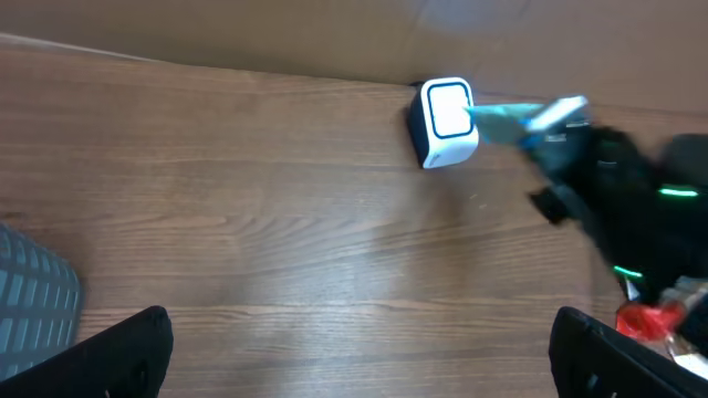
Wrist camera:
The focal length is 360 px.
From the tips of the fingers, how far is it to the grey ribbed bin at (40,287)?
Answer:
39.3 cm.
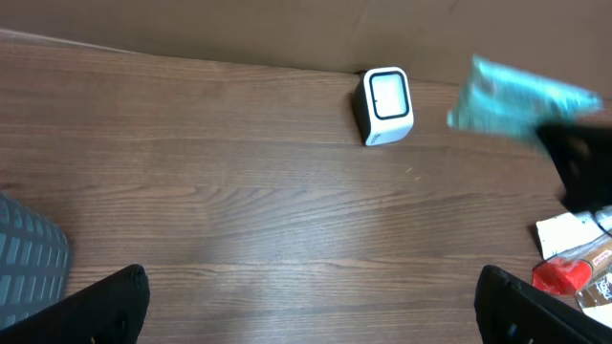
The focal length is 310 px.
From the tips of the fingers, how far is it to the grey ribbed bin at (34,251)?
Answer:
39.3 cm.
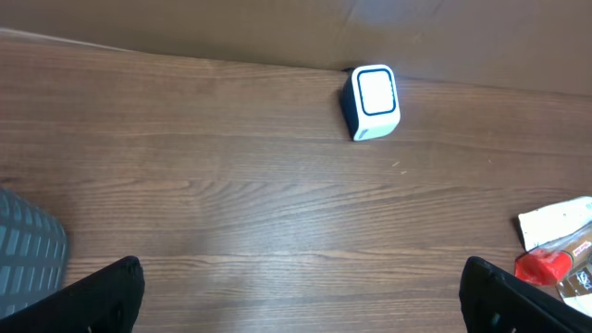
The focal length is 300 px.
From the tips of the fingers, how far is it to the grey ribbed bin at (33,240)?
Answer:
39.3 cm.
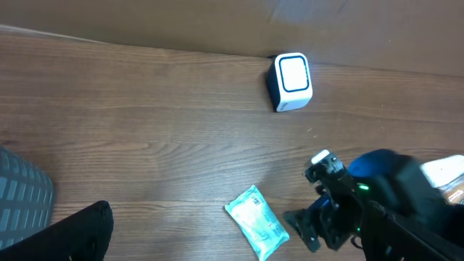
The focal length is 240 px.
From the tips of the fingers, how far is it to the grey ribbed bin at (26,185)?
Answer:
39.2 cm.
